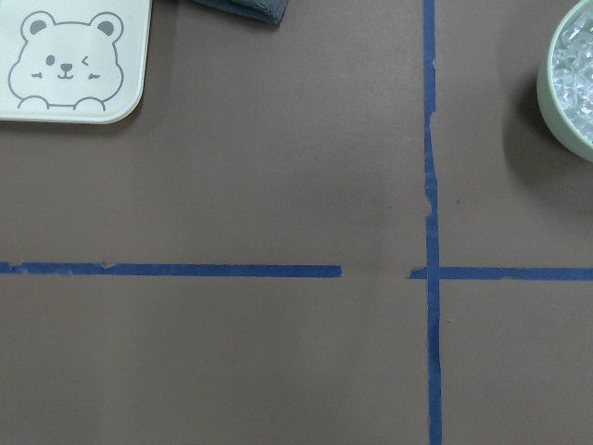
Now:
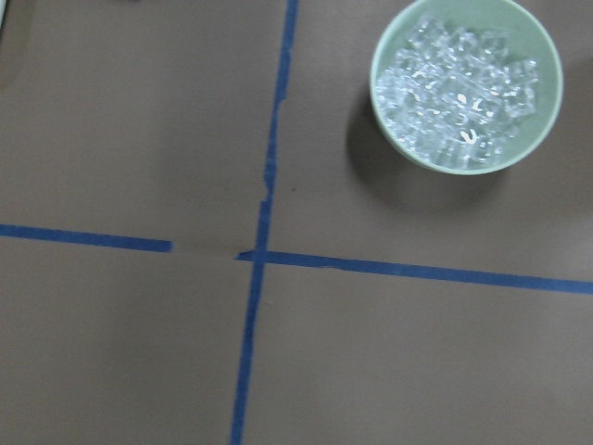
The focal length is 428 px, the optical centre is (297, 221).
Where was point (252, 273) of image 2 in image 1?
[428, 290]
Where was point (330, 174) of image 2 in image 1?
[493, 182]
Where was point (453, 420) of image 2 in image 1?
out of view
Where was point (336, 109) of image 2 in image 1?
[490, 116]
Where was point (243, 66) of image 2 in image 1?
[389, 84]
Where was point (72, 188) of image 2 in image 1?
[234, 223]
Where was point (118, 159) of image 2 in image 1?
[276, 190]
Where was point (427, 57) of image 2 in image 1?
[588, 55]
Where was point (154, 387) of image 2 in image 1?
[341, 420]
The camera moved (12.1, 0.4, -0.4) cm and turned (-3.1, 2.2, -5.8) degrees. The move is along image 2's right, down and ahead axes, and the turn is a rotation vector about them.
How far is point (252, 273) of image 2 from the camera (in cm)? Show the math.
In image 1: (428, 290)
Lens distortion: small
Corrected for the turn = (428, 290) rotated by (3.1, -2.2, 5.8) degrees = (403, 278)
Shift in x = 403 - 252 = 151 px
Pixels from centre = 403 - 297 = 106 px
Depth = (focal length · move right - pixels from centre · move ahead) / shift = (428 · 12.1 - 106 · (-0.4)) / 151 = (5178.8 - (-42.4)) / 151 = 5221.2 / 151 = 34.6 cm
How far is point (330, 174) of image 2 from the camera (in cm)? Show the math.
In image 1: (493, 182)
Lens distortion: small
Corrected for the turn = (493, 182) rotated by (3.1, -2.2, 5.8) degrees = (478, 178)
Shift in x = 478 - 330 = 148 px
Pixels from centre = 478 - 297 = 181 px
Depth = (focal length · move right - pixels from centre · move ahead) / shift = (428 · 12.1 - 181 · (-0.4)) / 148 = (5178.8 - (-72.4)) / 148 = 5251.2 / 148 = 35.5 cm
